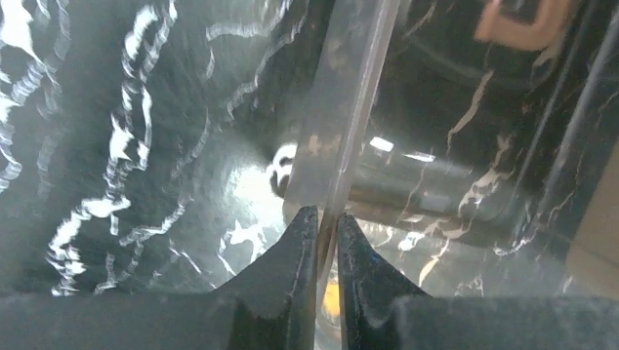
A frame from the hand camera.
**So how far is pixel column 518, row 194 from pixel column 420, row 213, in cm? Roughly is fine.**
Approx. 8cm.

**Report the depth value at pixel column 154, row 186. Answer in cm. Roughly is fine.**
Approx. 25cm.

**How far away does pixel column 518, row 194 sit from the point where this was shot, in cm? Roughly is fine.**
Approx. 30cm.

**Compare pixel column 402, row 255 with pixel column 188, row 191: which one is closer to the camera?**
Pixel column 188, row 191.

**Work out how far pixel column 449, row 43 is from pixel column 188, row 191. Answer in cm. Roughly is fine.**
Approx. 18cm.

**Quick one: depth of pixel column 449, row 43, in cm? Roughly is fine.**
Approx. 26cm.

